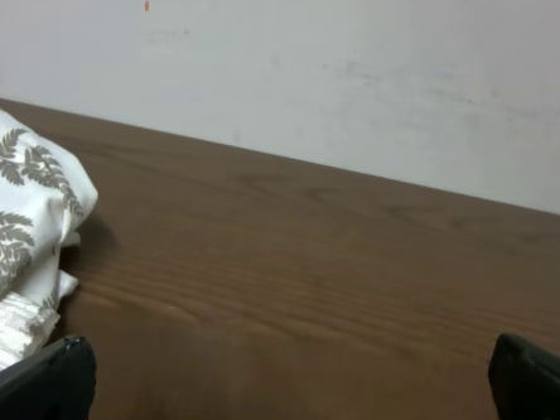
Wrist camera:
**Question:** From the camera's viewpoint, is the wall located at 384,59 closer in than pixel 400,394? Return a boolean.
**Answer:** false

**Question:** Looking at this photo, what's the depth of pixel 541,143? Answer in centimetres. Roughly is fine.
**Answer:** approx. 60 cm

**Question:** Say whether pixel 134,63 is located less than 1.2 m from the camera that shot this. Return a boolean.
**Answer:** true

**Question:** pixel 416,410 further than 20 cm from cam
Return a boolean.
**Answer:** true

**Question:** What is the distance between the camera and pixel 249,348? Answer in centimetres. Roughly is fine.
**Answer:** approx. 30 cm

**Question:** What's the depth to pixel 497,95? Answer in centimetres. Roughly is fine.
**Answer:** approx. 56 cm

